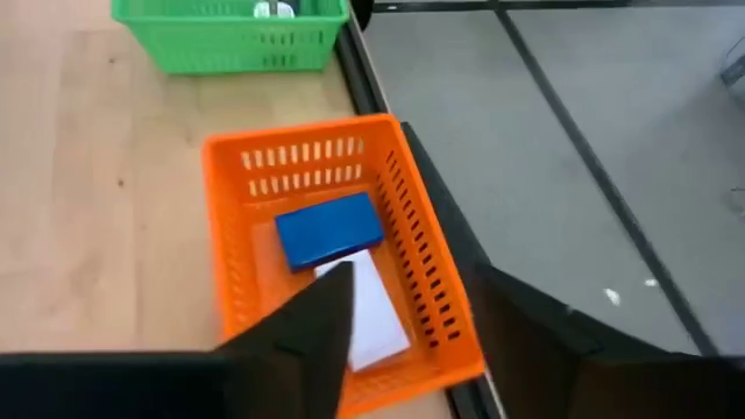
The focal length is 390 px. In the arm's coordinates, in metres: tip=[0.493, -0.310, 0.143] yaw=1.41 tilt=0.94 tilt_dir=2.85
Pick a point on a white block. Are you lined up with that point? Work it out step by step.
White block: at (378, 341)
Spot straight below the gripper: (366, 357)
Gap right in the picture ≈ 0.006 m
Gap up in the picture ≈ 0.007 m
Picture right, in the arm's axes = (cos(yaw), sin(yaw)) = (cos(1.41), sin(1.41)) = (0.160, 0.987)
Picture up, in the arm's axes = (-sin(yaw), cos(yaw)) = (-0.987, 0.160)
Move = gap right × picture right + gap up × picture up = 0.006 × (0.160, 0.987) + 0.007 × (-0.987, 0.160) = (-0.006, 0.007) m
New position = tip + move = (0.493, -0.310) + (-0.006, 0.007) = (0.487, -0.303) m
Length of the move = √((-0.006)² + 0.007²) = 0.009 m
Lined up (within 0.02 m)? 0.009 < 0.02, so yes
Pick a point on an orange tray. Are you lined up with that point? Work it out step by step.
Orange tray: at (283, 169)
Spot straight below the gripper: (366, 357)
Gap right in the picture ≈ -0.053 m
Gap up in the picture ≈ 0.099 m
Picture right, in the arm's axes = (cos(yaw), sin(yaw)) = (cos(1.41), sin(1.41)) = (0.160, 0.987)
Picture up, in the arm's axes = (-sin(yaw), cos(yaw)) = (-0.987, 0.160)
Move = gap right × picture right + gap up × picture up = -0.053 × (0.160, 0.987) + 0.099 × (-0.987, 0.160) = (-0.106, -0.036) m
New position = tip + move = (0.493, -0.310) + (-0.106, -0.036) = (0.387, -0.346) m
Length of the move = √((-0.106)² + (-0.036)²) = 0.112 m
Lined up (within 0.02 m)? 0.112 ≥ 0.02, so no
